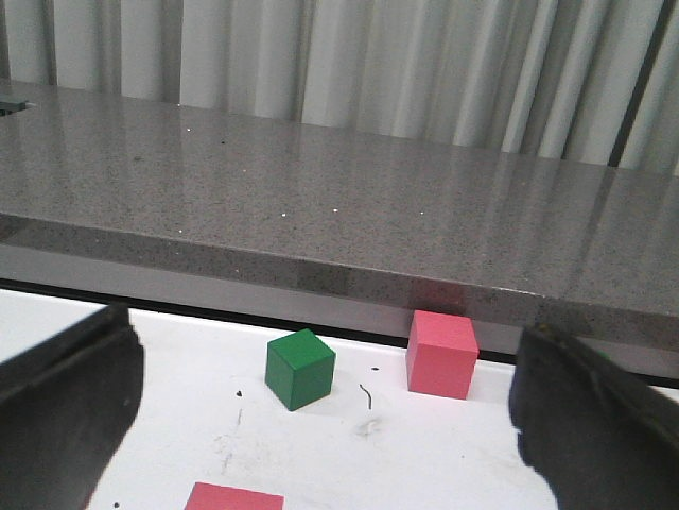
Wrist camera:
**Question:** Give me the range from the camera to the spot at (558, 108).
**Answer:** 1095 mm

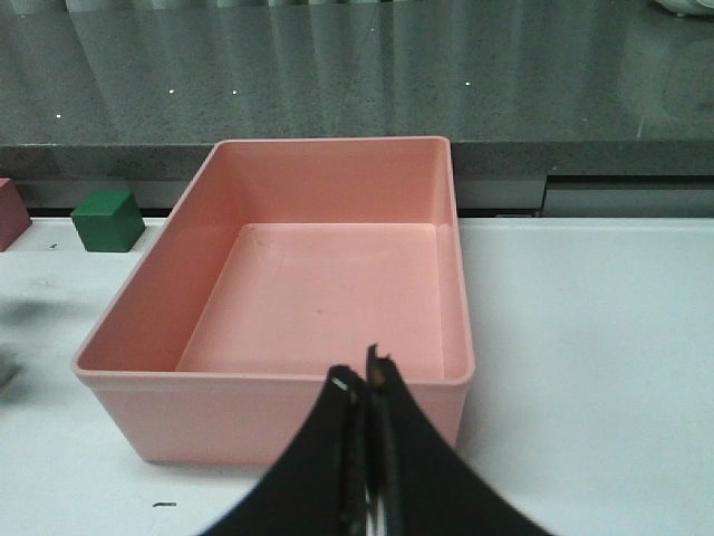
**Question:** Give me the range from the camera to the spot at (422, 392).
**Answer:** 308 mm

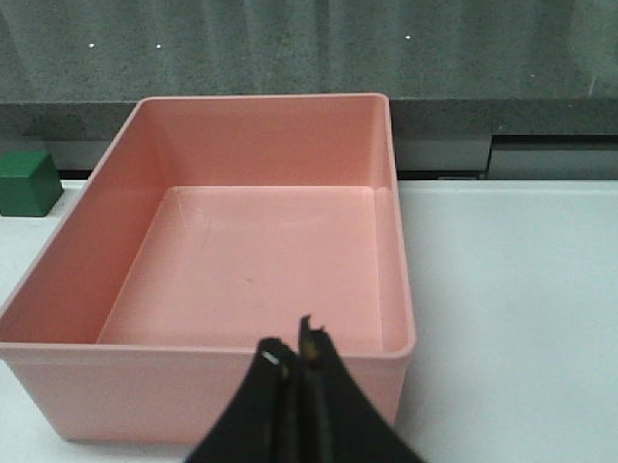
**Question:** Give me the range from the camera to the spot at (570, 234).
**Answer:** 541 mm

